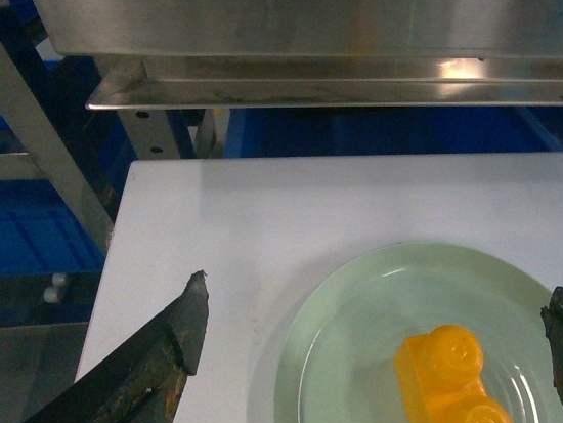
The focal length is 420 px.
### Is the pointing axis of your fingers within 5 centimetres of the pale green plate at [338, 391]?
Nope

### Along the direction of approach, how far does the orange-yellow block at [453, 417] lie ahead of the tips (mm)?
~28 millimetres

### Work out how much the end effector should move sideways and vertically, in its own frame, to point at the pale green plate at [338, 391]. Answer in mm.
Left 7 millimetres, down 123 millimetres

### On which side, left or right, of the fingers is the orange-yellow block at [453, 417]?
Right

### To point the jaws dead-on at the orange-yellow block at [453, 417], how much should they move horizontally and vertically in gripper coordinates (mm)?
Right 40 millimetres, down 88 millimetres

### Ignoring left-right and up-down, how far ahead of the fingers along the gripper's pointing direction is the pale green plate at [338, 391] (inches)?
~2.6 inches

